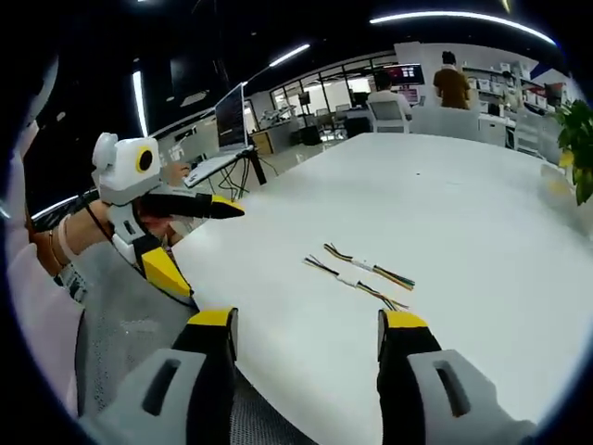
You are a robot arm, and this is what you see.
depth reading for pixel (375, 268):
11 inches
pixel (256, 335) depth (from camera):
9 inches
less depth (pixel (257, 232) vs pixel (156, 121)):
pixel (257, 232)
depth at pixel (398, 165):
22 inches
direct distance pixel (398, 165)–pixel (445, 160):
7 inches
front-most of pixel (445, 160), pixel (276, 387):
pixel (276, 387)
